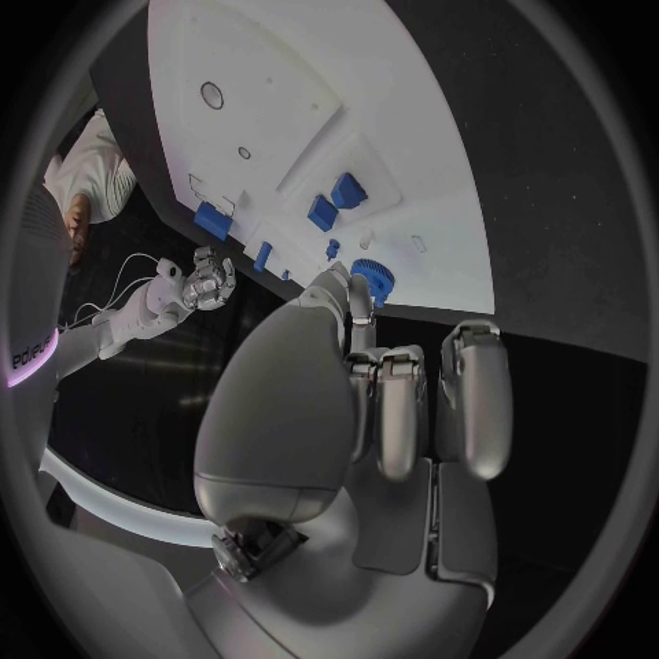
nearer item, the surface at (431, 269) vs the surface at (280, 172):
the surface at (280, 172)
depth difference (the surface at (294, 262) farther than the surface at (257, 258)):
4 centimeters
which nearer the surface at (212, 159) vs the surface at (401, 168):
the surface at (401, 168)
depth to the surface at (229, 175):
16 centimeters
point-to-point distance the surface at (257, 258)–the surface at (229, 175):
11 centimeters
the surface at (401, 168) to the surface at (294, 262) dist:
22 centimeters
